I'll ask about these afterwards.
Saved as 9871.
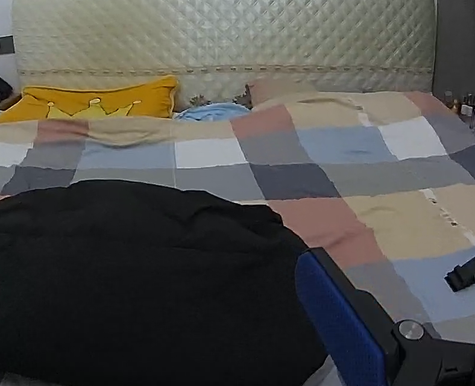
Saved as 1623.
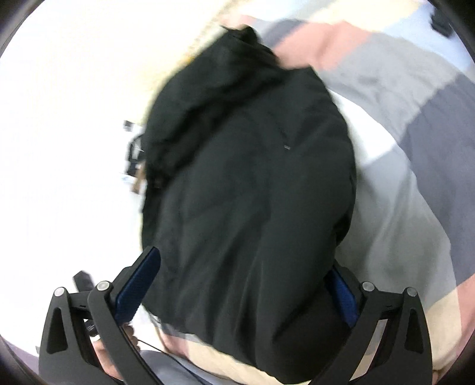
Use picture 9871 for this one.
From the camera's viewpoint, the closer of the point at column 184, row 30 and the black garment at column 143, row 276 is the black garment at column 143, row 276.
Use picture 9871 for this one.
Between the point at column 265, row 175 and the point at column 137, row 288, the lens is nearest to the point at column 137, row 288.
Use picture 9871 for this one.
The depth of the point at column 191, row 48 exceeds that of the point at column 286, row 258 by 32.0in.
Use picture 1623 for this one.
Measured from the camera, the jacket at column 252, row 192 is 7.6in away.
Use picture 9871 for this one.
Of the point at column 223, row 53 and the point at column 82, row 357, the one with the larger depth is the point at column 223, row 53.
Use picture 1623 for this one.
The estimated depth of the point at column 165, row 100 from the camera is 12.6in.
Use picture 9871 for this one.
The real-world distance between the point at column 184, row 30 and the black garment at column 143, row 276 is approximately 43.2in.
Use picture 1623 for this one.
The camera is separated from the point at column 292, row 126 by 7.1in.
